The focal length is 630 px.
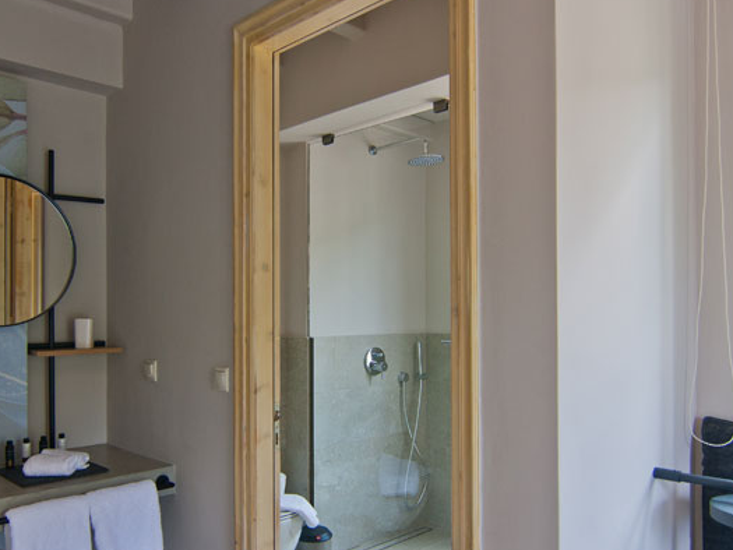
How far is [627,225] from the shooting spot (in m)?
1.67

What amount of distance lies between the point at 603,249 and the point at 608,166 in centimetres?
21

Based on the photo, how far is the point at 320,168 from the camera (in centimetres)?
342

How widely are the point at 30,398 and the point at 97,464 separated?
1.54ft

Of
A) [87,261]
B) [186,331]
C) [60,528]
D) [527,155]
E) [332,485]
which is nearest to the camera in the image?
[527,155]

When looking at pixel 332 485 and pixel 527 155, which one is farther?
pixel 332 485

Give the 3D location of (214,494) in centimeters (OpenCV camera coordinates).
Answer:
(-54, 78, 215)

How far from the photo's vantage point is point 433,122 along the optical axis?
11.6 ft

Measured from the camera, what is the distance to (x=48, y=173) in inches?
103

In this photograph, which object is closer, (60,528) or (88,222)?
(60,528)

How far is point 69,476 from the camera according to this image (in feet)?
7.01

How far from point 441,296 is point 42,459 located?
2238mm

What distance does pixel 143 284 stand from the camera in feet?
8.43

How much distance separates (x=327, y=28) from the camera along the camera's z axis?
6.62ft

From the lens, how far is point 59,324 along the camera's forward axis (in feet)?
8.69

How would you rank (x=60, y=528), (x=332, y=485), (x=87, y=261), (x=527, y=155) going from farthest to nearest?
(x=332, y=485)
(x=87, y=261)
(x=60, y=528)
(x=527, y=155)

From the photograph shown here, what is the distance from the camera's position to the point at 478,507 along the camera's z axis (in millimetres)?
1439

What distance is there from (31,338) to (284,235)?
1443 mm

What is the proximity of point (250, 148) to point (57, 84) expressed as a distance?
47.7 inches

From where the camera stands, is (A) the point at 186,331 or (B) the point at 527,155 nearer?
(B) the point at 527,155

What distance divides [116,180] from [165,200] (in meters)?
0.45

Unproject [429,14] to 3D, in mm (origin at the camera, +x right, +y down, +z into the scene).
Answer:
(238, -1004, 2505)

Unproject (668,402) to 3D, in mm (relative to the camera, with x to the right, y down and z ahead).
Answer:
(867, 371, 1852)
